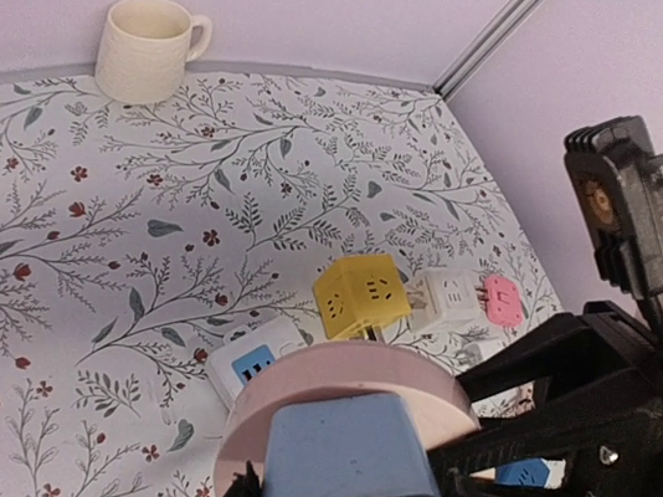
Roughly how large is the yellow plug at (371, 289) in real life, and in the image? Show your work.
True size ≈ 7.8 cm
Edge pixels: (319, 308), (400, 279)
Size in the image = √((400 - 319)² + (308 - 279)²) = 86 px
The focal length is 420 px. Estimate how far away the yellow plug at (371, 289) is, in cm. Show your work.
Depth = focal length × true size / size in the image = 420 × 7.8 / 86 = 38.1 cm
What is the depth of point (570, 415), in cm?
11.2
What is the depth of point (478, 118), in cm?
73.0
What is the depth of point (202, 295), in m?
0.343
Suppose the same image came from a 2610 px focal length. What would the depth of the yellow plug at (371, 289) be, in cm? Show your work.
Depth = focal length × true size / size in the image = 2610 × 7.8 / 86 = 236.7 cm
